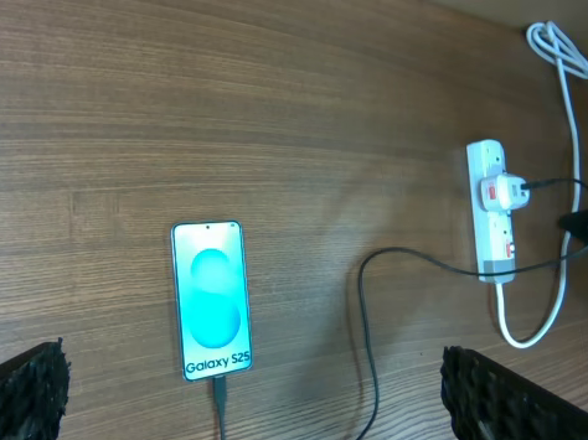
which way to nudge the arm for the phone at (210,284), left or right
Left.
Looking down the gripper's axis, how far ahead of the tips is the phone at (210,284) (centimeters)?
24.8 centimeters.
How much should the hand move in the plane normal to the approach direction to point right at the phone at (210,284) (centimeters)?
Left: 5.0 centimeters; down: 14.8 centimeters.
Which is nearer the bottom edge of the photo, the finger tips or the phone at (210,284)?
The finger tips.
